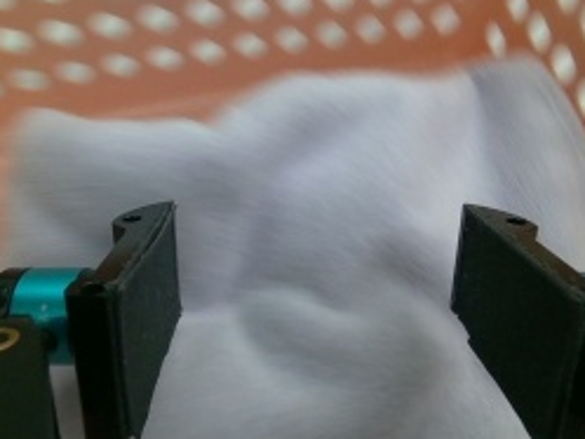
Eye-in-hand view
- Estimate depth: point (153,41).
1. 39 mm
2. 19 mm
3. 175 mm
4. 83 mm
- 3
- Can you tell if point (172,369) is more than 200 mm away from the camera?
1. Yes
2. No
- 2
- what is distance of point (426,322) to the camera
1. 90 mm
2. 165 mm
- 2
- I need to know which of point (226,402) and point (217,76) is farther from the camera.
1. point (217,76)
2. point (226,402)
- 1
- Point (541,320) vs point (464,90), which is nearer the lens?
1. point (541,320)
2. point (464,90)
- 1
- Estimate how far point (217,76) lies from point (464,90) in the physical scene.
1. 100 mm
2. 46 mm
- 1
- Please estimate how far point (226,402) lies from point (541,320).
1. 99 mm
2. 199 mm
- 1
